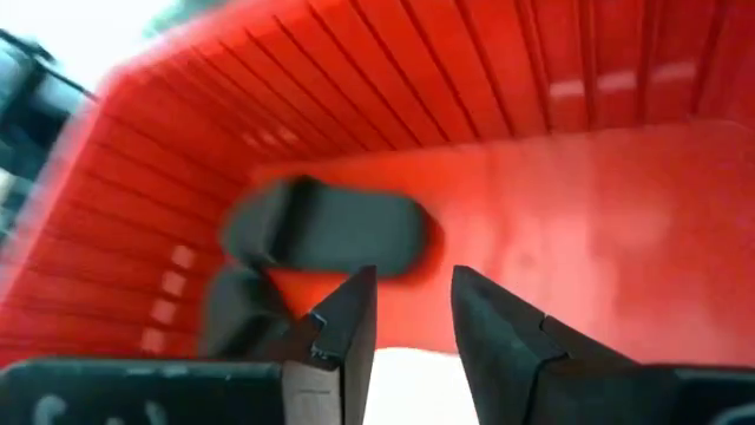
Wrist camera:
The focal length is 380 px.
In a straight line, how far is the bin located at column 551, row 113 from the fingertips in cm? 26 cm.
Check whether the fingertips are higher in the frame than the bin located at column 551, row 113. No.
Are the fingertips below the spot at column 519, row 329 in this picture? No.
